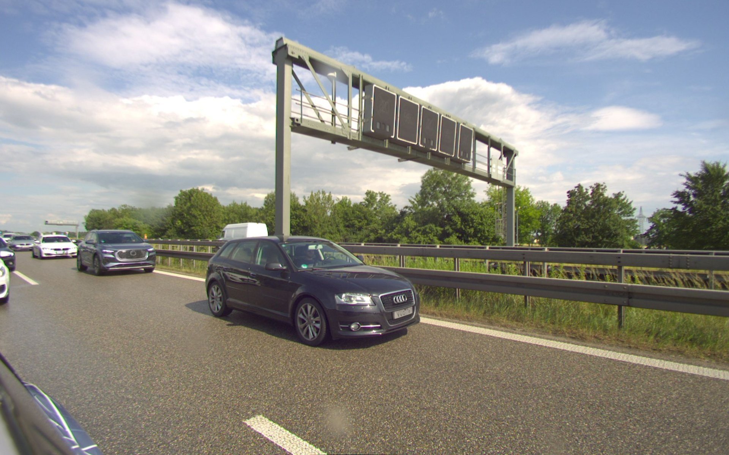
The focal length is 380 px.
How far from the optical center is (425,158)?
1870 cm

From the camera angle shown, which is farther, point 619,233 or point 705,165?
point 619,233

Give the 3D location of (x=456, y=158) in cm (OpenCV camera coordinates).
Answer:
(518, -349, 2017)

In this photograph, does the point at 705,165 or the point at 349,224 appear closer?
the point at 705,165

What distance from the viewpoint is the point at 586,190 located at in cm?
3768

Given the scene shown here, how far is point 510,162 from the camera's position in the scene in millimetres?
27514

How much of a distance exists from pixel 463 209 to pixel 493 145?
11.4 metres

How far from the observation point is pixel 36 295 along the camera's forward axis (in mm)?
9189

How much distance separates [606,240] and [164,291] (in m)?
39.6

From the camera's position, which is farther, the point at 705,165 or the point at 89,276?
the point at 705,165

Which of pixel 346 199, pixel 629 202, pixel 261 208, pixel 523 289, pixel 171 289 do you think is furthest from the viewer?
pixel 629 202

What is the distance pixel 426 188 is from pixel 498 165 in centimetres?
1316

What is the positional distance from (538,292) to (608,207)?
38.3 m

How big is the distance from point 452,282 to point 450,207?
30.7m

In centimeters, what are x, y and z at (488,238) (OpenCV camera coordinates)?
(1228, 115, 3595)

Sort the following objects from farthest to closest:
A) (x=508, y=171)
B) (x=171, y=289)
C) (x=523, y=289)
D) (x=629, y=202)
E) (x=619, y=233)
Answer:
(x=629, y=202)
(x=619, y=233)
(x=508, y=171)
(x=171, y=289)
(x=523, y=289)

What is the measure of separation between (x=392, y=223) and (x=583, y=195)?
1961 centimetres

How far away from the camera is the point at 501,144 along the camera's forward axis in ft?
84.0

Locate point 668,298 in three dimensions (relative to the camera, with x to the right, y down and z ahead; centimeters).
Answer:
(397, 90, 486)

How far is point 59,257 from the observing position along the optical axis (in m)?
22.6

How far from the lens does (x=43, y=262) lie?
2055cm

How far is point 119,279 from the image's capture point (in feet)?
40.2

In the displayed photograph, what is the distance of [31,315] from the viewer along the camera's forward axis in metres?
6.91
